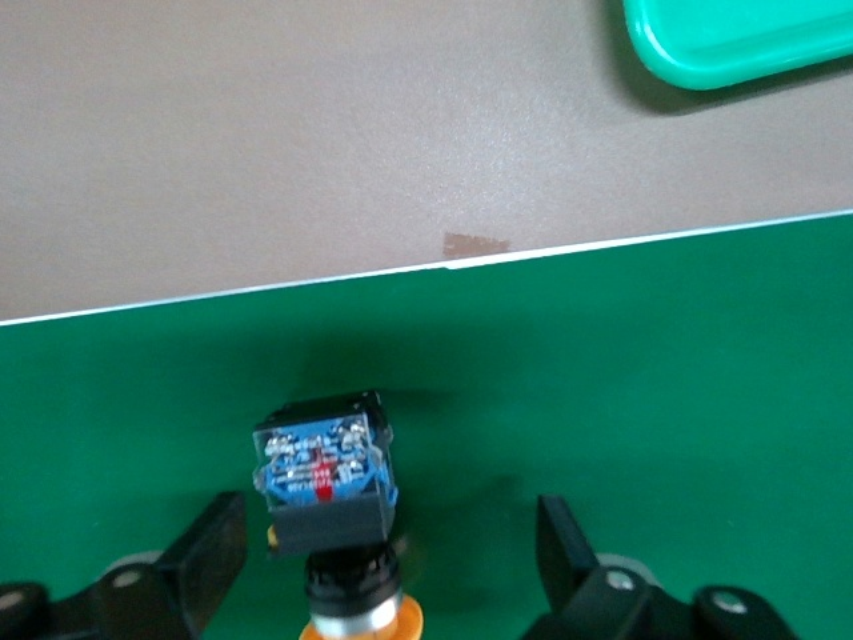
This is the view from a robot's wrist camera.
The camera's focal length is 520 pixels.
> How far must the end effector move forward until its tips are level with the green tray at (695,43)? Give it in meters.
0.072 m
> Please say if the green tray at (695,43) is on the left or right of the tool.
Right
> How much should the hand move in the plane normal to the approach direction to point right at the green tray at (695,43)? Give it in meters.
0.124 m to the right; 0.171 m up
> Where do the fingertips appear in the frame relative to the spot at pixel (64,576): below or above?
Above
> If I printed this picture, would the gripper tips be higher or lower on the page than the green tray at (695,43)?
Lower
